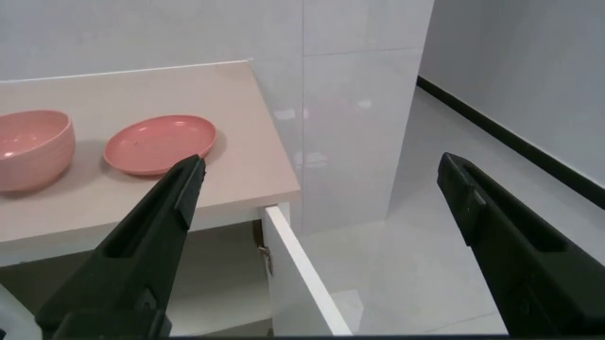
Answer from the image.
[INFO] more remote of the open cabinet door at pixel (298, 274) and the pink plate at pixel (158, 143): pink plate
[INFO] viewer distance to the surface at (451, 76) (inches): 76.9
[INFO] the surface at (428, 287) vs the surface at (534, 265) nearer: surface at (534, 265)
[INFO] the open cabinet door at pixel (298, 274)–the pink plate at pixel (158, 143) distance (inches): 12.5
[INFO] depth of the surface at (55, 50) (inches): 30.8
